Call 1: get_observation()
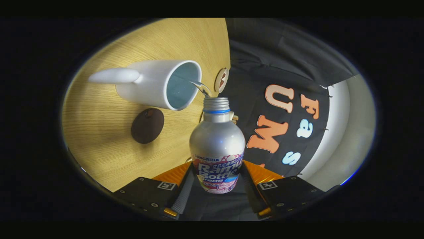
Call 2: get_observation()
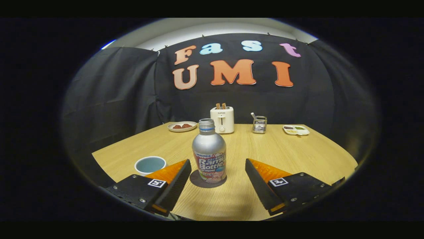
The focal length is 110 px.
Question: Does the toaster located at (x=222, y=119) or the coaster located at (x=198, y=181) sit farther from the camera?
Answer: That would be the toaster.

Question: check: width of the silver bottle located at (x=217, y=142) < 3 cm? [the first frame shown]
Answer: No

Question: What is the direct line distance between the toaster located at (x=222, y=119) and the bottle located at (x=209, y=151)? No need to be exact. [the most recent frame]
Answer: Approximately 47 cm.

